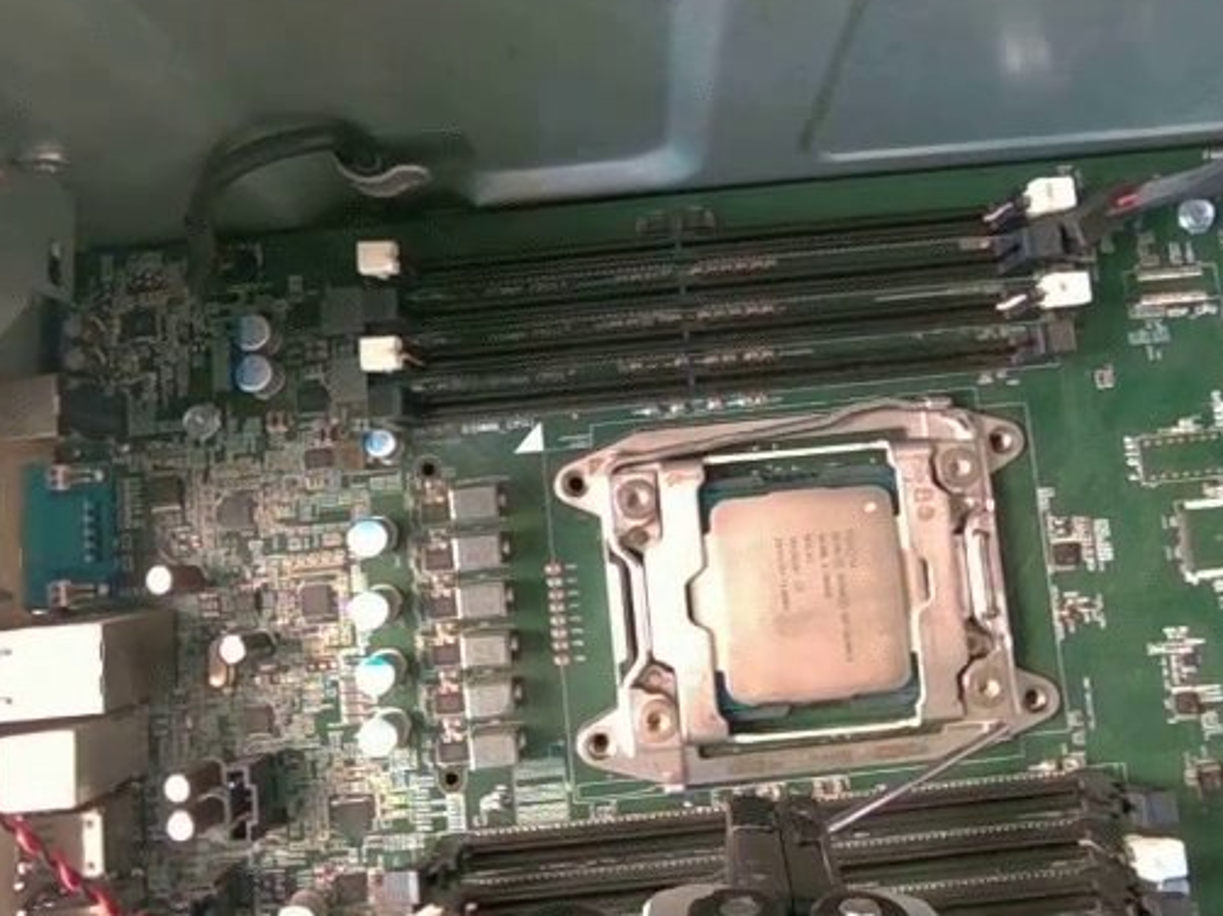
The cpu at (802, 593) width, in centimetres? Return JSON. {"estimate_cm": 4.4}
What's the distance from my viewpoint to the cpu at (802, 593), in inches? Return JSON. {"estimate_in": 8.0}
